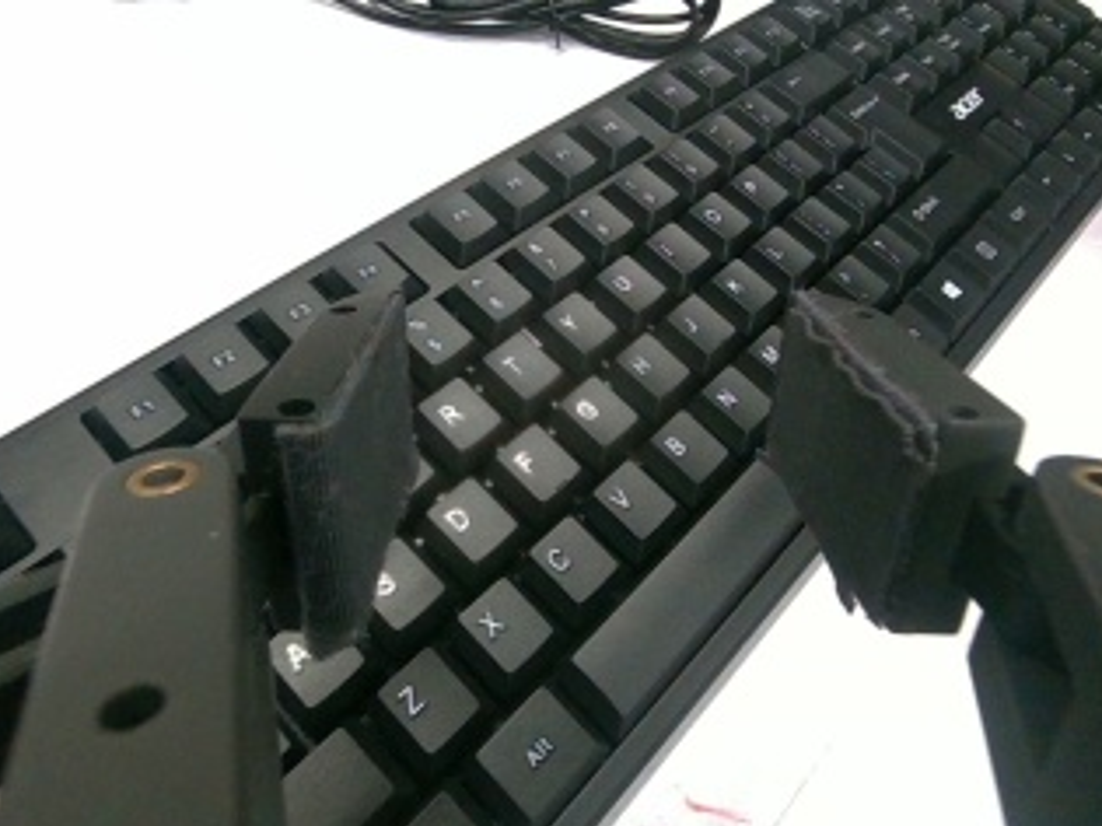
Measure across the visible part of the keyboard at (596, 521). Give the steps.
Real size ≈ 13.4 cm
Edge pixels: (415, 199), (698, 703)
Size in pixels = √((698 - 415)² + (703 - 199)²) = 578 px
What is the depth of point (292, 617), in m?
0.085
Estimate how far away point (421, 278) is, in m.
0.180
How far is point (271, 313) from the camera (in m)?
0.163
